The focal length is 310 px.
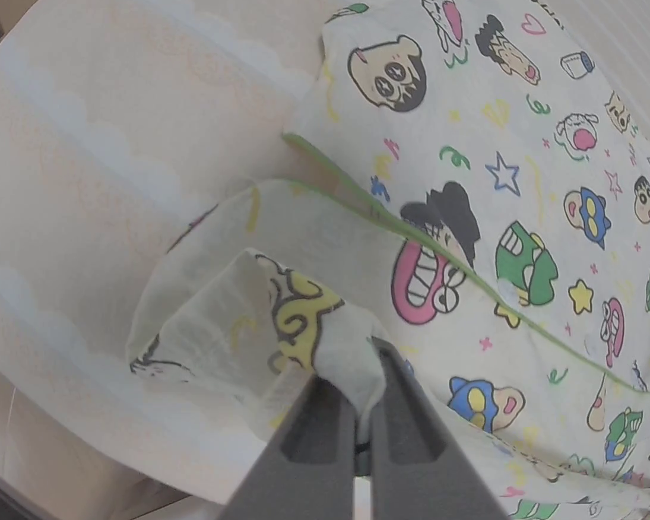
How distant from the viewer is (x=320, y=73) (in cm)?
13.6

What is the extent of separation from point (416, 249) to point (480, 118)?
0.298ft

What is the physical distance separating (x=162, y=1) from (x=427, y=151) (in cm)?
16.3

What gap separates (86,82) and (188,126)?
6.0cm

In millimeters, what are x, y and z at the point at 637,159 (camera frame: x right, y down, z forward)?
(286, -75, 186)

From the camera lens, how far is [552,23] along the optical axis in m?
0.162

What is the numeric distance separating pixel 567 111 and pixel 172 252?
266 mm

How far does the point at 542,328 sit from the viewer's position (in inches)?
5.91

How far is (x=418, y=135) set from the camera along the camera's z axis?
13.4 centimetres

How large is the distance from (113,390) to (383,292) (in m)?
0.122

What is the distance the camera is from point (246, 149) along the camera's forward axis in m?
0.128

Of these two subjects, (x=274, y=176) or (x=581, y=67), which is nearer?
(x=274, y=176)

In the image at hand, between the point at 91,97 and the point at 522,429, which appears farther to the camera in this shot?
the point at 522,429

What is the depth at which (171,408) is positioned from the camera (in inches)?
4.78

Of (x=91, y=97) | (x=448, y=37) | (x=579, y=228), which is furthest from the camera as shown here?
(x=579, y=228)

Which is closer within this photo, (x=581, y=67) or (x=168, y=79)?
(x=168, y=79)

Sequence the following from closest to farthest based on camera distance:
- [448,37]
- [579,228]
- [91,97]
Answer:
[91,97] → [448,37] → [579,228]

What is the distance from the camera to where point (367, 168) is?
0.125m

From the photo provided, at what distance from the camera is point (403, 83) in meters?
0.129

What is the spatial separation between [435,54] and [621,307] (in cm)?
22.9

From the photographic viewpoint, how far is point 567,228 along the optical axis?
162mm

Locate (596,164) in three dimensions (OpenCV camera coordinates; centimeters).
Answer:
(20.6, -6.2, 17.3)

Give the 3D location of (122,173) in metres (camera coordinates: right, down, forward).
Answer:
(-0.088, -0.033, 0.117)
